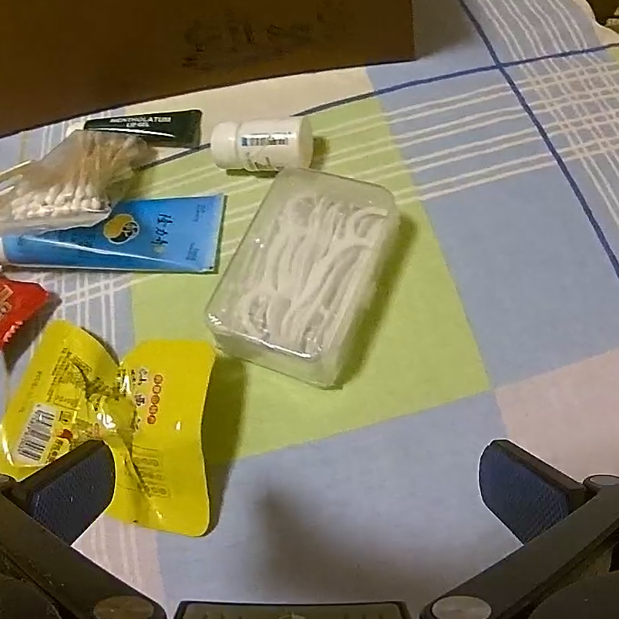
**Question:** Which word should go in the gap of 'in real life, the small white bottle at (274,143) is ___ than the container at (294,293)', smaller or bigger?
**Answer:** smaller

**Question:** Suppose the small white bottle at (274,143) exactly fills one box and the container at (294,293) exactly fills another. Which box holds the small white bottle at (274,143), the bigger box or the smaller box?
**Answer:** the smaller box

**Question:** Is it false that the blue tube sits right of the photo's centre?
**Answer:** yes

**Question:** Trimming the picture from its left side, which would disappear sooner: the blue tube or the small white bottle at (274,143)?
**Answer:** the blue tube

